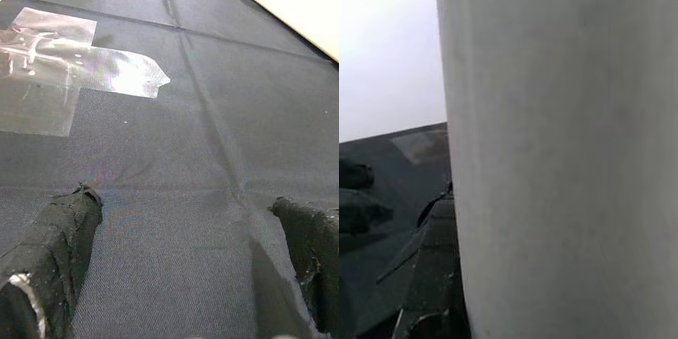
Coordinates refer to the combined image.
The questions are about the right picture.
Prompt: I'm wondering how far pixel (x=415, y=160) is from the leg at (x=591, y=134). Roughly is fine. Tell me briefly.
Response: Best guess: 37 cm.

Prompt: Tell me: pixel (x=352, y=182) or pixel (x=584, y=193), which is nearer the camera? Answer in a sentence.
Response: That would be pixel (x=584, y=193).

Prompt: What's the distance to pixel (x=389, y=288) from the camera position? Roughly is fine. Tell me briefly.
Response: 7 cm or so.

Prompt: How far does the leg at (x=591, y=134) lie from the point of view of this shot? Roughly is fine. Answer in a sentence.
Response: It's 5 cm away.

